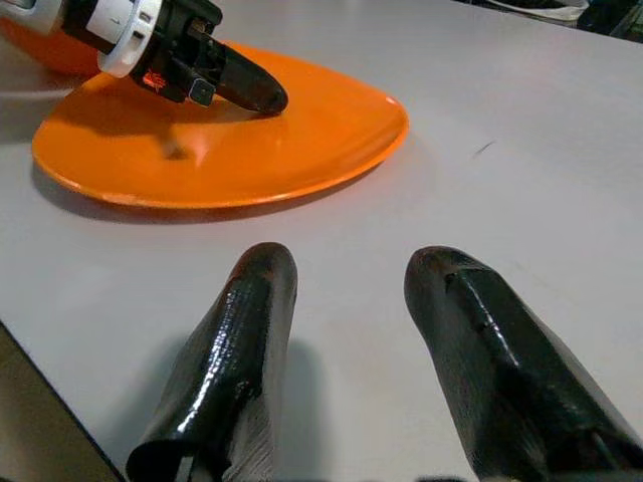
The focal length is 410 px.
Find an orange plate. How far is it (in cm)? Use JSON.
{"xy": [119, 145], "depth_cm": 24.7}
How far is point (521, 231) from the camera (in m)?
0.211
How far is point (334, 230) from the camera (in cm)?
20.1
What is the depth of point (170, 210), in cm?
20.4
